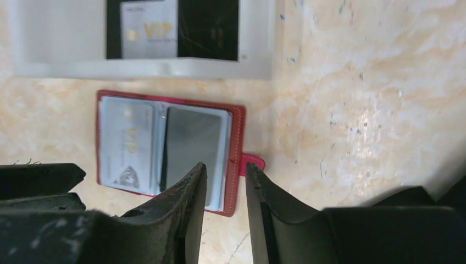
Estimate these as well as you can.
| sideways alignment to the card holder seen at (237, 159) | right: 8 mm |
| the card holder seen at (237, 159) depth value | 215 mm |
